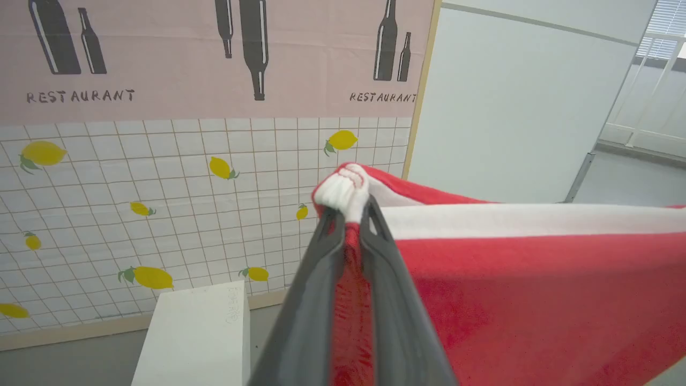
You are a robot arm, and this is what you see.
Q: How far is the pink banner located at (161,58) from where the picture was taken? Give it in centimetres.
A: ~44.8 cm
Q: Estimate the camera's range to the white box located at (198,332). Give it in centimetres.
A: ~60.6 cm
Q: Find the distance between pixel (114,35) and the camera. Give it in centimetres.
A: ~41.2 cm
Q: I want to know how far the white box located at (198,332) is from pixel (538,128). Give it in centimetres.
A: ~138.5 cm
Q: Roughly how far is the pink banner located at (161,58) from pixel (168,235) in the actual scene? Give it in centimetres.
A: ~38.9 cm
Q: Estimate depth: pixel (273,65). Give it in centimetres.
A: ~51.3 cm
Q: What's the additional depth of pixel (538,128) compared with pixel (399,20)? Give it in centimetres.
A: ~52.7 cm
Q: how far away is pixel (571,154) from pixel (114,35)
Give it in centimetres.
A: ~170.7 cm
